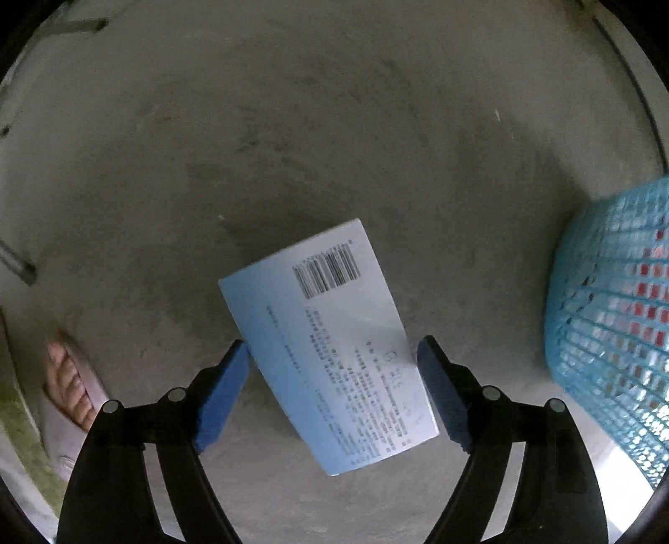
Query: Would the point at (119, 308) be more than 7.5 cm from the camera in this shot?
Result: yes
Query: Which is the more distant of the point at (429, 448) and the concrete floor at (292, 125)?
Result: the point at (429, 448)
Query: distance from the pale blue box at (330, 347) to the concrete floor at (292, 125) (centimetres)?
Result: about 12.3 cm
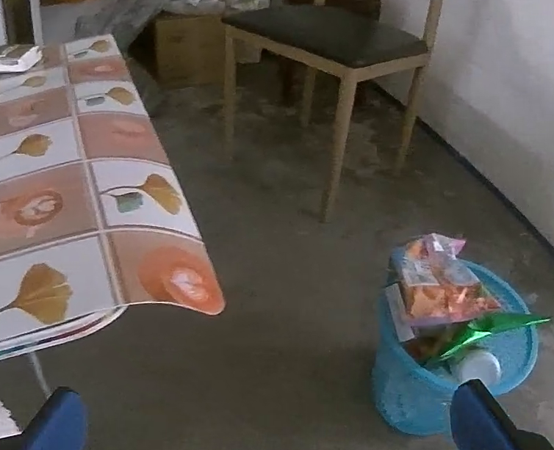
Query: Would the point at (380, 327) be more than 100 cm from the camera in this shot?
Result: no
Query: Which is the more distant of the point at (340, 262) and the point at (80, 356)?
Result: the point at (340, 262)
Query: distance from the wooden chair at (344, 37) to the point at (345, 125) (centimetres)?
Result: about 21.4 cm
